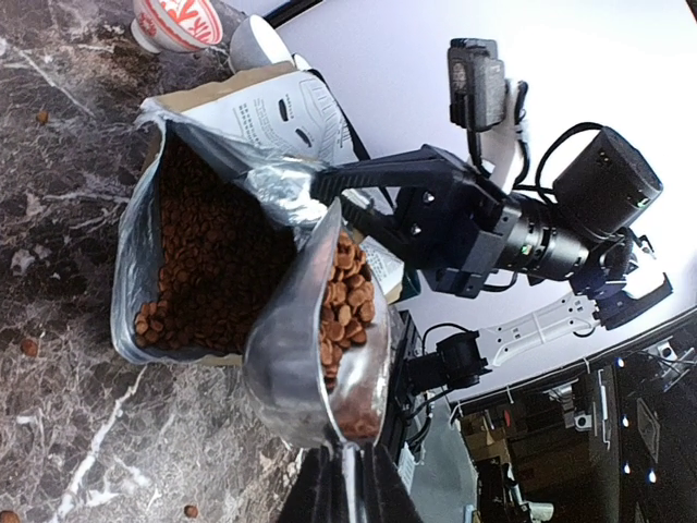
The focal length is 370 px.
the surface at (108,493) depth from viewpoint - 14.5 centimetres
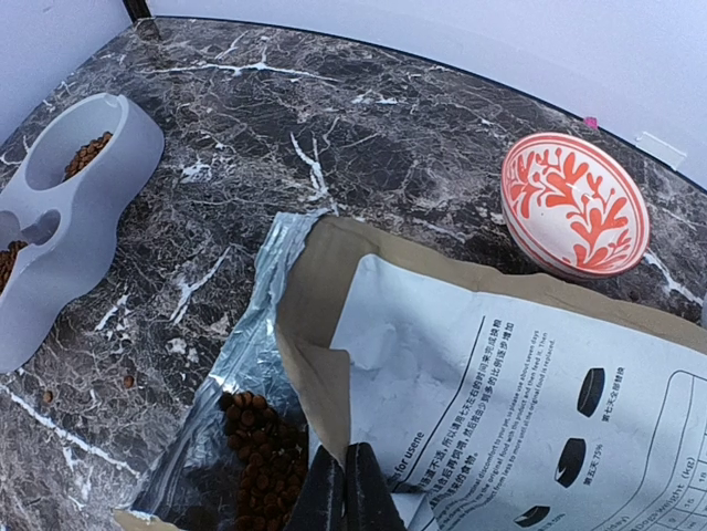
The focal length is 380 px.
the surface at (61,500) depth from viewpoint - 19.2 centimetres
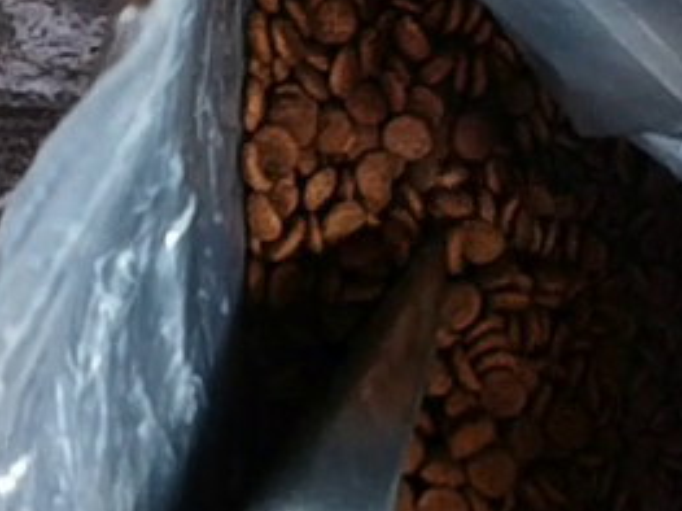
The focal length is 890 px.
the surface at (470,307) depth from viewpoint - 14.1 centimetres
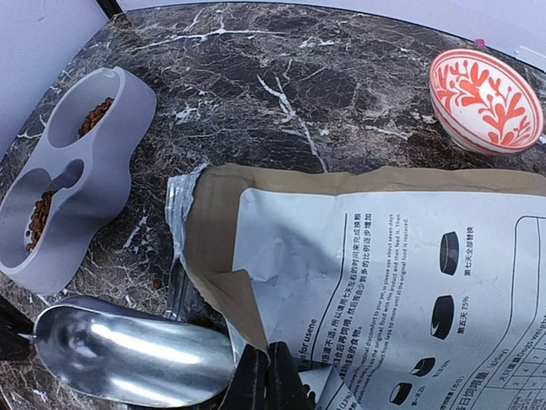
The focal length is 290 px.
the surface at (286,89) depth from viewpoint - 29.9 centimetres
